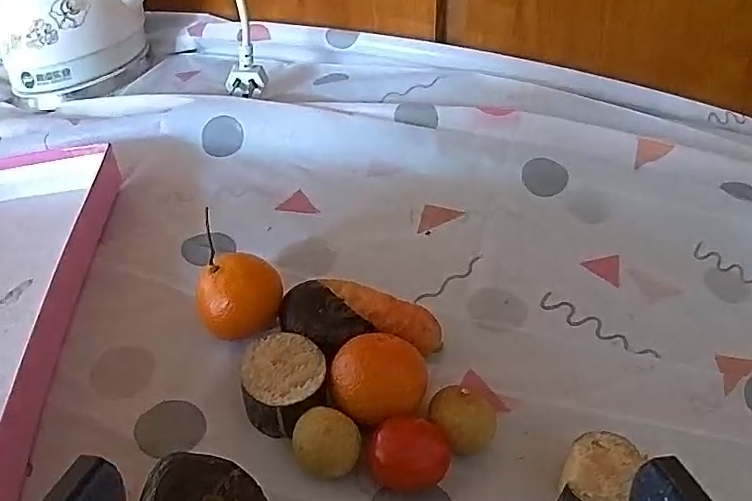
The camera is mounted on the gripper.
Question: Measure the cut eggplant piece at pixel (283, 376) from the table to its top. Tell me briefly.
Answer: It's 24 mm tall.

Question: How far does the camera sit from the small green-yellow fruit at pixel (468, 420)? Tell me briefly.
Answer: About 230 mm from the camera.

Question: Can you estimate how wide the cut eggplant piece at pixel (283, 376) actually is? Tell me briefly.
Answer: Maybe 32 mm.

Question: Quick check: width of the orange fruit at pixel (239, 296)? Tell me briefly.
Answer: Close to 39 mm.

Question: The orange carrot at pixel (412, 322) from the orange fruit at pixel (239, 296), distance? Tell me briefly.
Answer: Estimated: 76 mm.

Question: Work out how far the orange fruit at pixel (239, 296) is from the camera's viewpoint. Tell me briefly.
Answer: 265 mm or so.

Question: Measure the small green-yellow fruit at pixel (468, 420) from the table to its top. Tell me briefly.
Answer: It's 18 mm tall.

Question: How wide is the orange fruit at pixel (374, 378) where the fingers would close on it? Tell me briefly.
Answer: roughly 38 mm

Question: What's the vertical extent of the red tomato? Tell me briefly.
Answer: Its top is 20 mm up.

